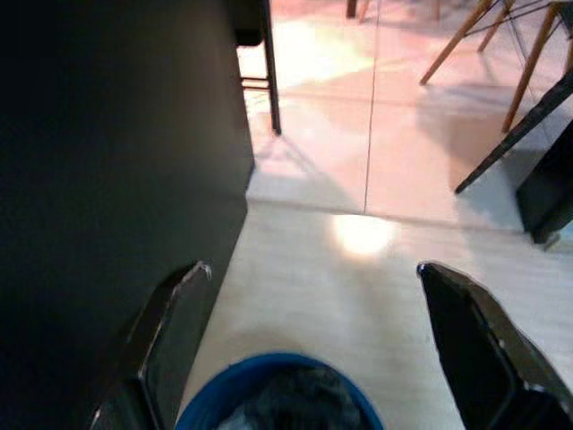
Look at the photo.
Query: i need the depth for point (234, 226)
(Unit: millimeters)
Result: 937 millimeters
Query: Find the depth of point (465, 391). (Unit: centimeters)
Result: 8.2 centimeters
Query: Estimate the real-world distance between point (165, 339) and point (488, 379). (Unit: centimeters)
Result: 6.8 centimeters
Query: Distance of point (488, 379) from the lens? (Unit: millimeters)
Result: 75 millimeters
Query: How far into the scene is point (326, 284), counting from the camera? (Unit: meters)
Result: 0.914 meters
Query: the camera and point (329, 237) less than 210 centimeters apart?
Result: yes
